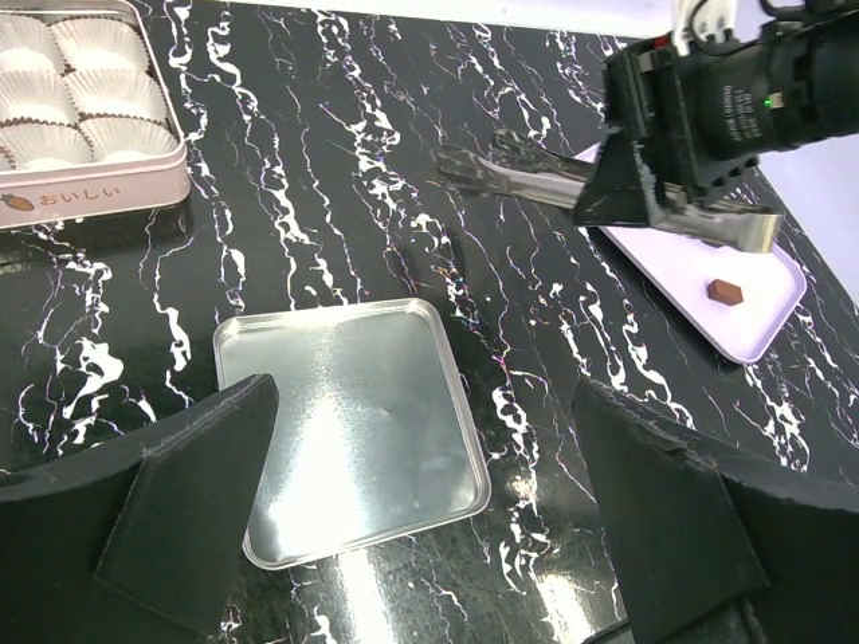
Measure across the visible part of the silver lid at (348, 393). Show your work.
True size ≈ 18.8 cm
Opposite edges: (336, 306), (370, 544)
Size in the image = √((370 - 336)² + (544 - 306)²) = 240 px
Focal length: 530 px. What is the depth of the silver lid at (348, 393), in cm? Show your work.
Depth = focal length × true size / size in the image = 530 × 18.8 / 240 = 41.5 cm
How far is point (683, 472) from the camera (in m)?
0.087
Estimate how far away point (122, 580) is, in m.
0.076
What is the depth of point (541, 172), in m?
0.400
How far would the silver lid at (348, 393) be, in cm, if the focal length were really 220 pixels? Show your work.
Depth = focal length × true size / size in the image = 220 × 18.8 / 240 = 17.2 cm
